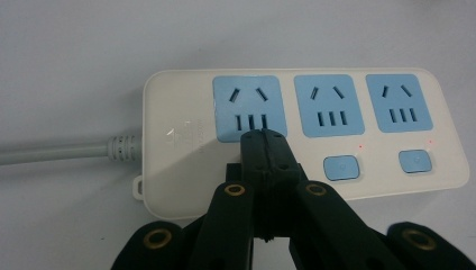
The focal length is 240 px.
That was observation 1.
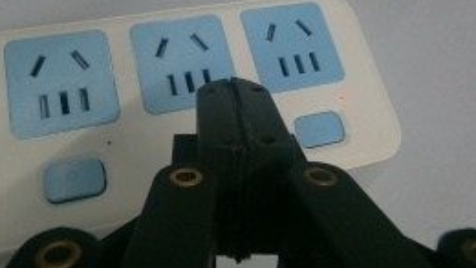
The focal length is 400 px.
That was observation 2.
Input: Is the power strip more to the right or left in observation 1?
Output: right
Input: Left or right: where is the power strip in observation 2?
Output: left
